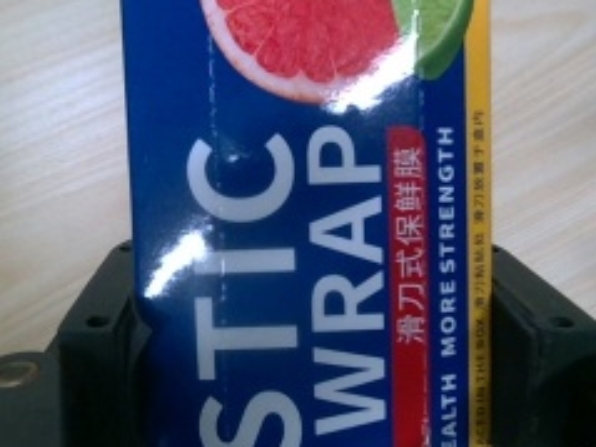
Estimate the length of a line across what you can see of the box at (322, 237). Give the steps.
Real size: about 5.2 cm
Edges: (137, 240), (491, 235)
Apparent size = sqrt((491 - 137)^2 + (240 - 235)^2) = 354 px
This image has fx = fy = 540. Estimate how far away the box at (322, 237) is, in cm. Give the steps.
Distance from the camera = focal length * real size / apparent size = 540 * 5.2 / 354 = 7.9 cm
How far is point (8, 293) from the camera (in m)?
0.247
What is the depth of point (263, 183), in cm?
7.9
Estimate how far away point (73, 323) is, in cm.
7.4
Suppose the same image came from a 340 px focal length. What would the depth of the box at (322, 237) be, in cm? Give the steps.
Distance from the camera = focal length * real size / apparent size = 340 * 5.2 / 354 = 5.0 cm
